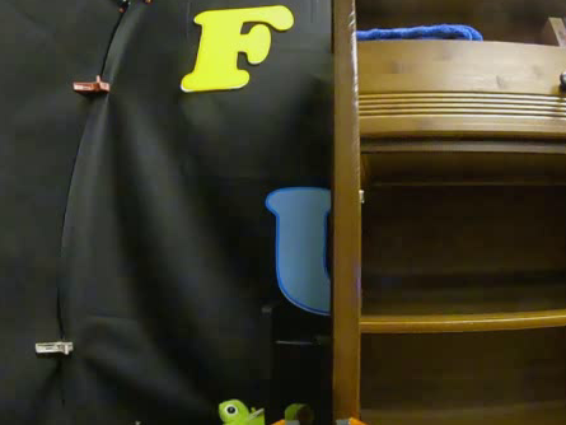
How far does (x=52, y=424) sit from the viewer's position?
702 millimetres

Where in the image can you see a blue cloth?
[420, 33]

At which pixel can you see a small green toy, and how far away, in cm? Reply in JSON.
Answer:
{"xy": [239, 423], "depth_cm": 50.3}

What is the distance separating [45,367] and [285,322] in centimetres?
57.3

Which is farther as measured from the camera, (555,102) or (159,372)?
(159,372)

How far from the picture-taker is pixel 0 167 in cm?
68.5

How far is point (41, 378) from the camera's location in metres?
0.715

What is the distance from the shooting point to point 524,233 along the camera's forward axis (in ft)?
2.267

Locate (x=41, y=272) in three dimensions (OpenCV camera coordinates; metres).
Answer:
(-0.542, 0.144, 0.787)

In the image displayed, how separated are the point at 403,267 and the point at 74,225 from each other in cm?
75.2

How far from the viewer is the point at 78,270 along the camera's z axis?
874 mm

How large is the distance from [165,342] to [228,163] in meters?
0.505

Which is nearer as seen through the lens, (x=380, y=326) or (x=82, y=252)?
(x=380, y=326)

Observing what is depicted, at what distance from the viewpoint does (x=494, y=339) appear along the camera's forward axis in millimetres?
685

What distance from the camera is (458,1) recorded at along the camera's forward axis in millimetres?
823

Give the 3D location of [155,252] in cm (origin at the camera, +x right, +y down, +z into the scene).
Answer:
(-30.1, 10.4, 92.3)

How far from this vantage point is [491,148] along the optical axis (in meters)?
0.430

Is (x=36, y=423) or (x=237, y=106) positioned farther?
(x=237, y=106)

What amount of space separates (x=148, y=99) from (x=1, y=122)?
415 millimetres
